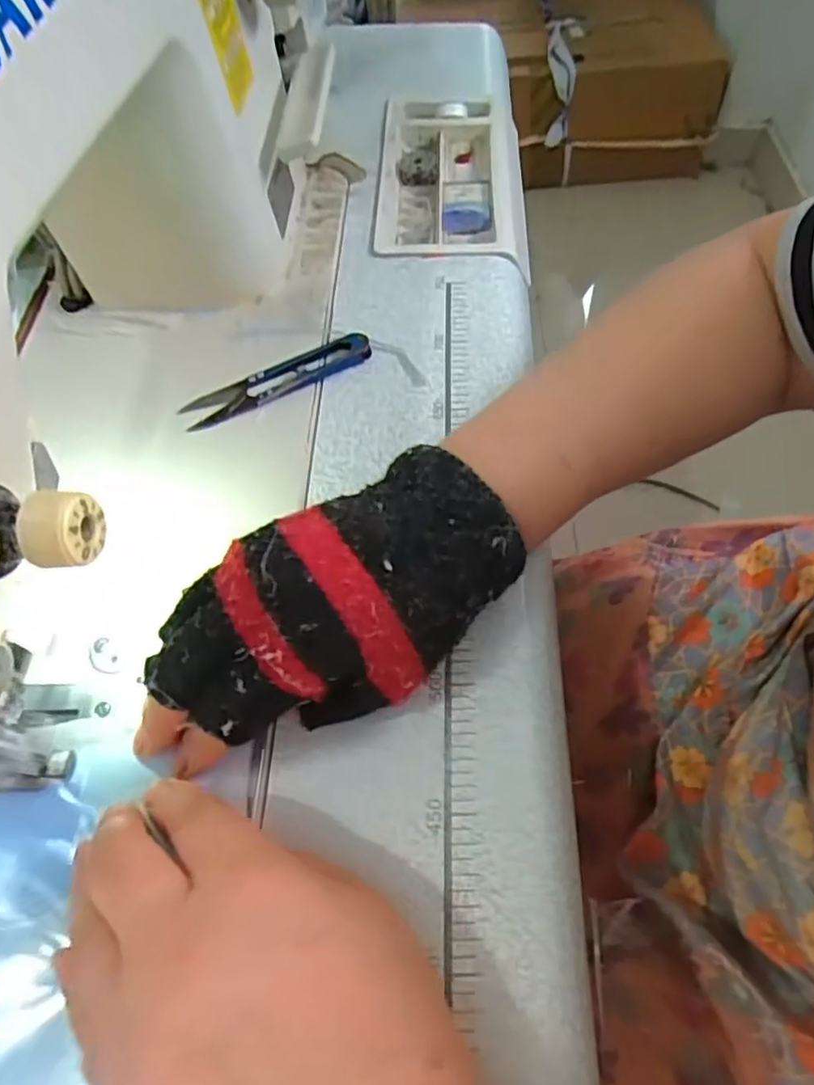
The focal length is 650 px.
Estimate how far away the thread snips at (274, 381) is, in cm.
34.9
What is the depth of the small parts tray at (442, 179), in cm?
44.6
